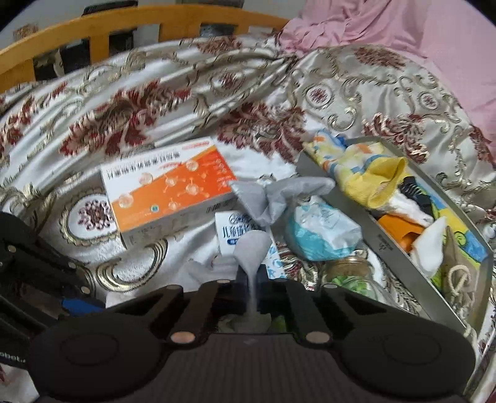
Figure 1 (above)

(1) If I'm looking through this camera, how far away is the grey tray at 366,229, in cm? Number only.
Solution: 24.2
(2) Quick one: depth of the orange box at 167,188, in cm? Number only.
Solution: 19.6
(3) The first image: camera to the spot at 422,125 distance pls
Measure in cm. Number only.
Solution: 36.9
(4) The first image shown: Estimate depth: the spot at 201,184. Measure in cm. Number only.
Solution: 21.1
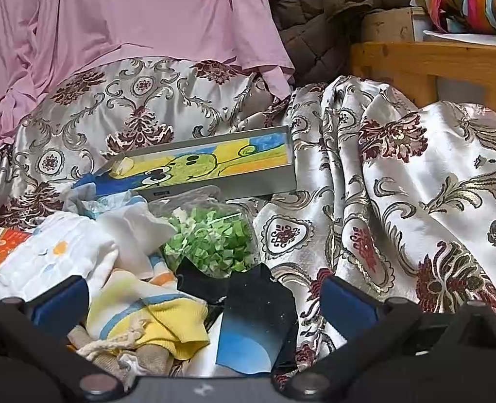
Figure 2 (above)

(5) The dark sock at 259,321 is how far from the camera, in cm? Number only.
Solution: 24.6
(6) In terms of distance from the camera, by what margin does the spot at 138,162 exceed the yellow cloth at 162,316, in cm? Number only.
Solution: 46.9
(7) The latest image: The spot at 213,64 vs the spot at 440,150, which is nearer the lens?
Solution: spot at 440,150
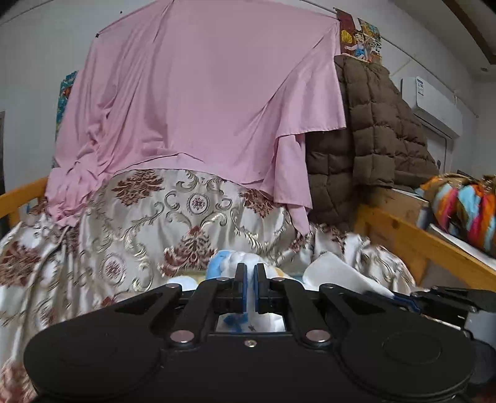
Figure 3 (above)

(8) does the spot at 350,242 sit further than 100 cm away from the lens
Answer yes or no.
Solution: no
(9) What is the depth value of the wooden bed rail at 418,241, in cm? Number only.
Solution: 47.5
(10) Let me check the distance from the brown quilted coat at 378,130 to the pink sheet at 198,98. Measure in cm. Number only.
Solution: 71.2
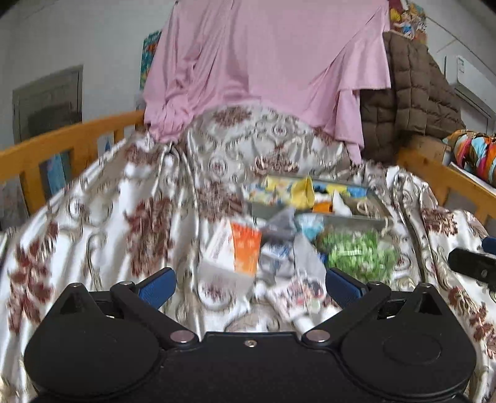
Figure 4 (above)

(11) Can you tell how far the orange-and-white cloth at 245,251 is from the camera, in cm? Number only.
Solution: 34.5
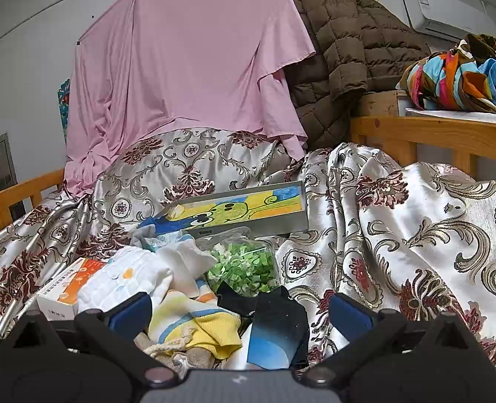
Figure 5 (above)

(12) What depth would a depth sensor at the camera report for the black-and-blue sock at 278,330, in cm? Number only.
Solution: 23.3
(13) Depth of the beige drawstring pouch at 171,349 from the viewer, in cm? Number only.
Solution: 20.5
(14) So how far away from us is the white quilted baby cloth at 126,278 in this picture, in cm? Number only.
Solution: 28.2
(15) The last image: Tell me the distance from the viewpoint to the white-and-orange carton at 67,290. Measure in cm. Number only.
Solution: 30.8
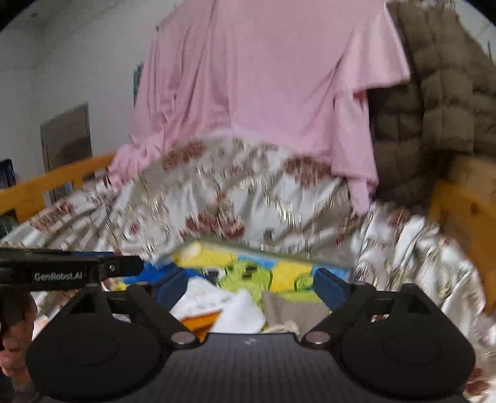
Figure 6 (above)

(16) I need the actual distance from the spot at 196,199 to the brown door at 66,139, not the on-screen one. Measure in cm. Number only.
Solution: 165.4
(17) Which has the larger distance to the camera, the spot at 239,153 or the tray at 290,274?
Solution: spot at 239,153
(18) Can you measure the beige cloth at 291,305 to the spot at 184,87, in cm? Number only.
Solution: 100.0
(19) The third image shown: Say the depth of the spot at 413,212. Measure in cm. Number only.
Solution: 52.9
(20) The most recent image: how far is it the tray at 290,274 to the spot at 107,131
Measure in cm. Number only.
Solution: 141.9
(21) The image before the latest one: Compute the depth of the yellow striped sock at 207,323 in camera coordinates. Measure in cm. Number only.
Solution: 23.7
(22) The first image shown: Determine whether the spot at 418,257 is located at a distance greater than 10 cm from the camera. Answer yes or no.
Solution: yes
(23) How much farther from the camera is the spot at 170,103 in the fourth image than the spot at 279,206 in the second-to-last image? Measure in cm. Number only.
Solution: 33.4
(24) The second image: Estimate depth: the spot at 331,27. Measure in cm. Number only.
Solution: 78.3
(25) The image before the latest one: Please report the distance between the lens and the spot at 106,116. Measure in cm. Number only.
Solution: 117.4
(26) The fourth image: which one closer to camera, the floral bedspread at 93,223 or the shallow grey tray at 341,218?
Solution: floral bedspread
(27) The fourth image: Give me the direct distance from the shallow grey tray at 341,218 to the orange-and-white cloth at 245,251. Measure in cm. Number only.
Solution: 25.9
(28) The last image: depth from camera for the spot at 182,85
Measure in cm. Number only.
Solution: 90.4
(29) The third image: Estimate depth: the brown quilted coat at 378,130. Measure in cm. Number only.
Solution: 58.7
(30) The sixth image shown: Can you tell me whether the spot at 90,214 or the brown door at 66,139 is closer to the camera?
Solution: spot at 90,214
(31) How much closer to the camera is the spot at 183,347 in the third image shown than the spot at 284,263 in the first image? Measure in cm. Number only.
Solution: 15.9
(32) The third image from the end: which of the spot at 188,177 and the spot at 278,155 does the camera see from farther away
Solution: spot at 278,155
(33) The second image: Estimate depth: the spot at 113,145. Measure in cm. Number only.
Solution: 72.9
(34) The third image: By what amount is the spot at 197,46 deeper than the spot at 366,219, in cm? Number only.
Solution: 14.6
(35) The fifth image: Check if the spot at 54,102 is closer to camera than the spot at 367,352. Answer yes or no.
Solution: no
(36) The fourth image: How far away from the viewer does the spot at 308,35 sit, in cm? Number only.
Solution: 93.6
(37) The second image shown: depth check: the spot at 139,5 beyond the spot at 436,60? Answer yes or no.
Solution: yes
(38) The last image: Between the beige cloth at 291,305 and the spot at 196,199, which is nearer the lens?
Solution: beige cloth at 291,305
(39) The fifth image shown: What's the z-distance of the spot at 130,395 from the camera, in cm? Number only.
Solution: 4.2
